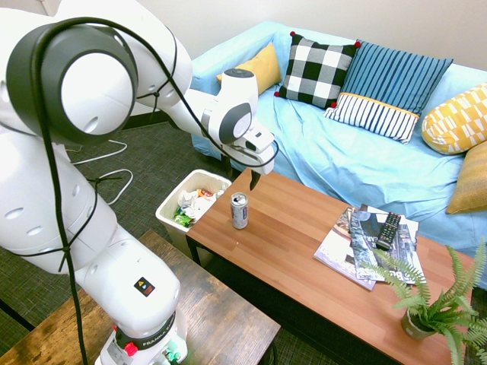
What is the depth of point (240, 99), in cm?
65.2
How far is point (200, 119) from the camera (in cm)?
64.2
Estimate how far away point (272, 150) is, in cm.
77.2
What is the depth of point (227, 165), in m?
0.899
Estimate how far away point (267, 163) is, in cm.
77.2
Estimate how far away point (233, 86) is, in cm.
64.8
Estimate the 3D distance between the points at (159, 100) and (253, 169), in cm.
43.2
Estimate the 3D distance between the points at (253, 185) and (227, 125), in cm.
29.2
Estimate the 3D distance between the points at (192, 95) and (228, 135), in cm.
12.3
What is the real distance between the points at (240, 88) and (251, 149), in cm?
15.7
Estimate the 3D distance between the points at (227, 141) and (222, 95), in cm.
9.7
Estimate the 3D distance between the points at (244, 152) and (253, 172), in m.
0.065
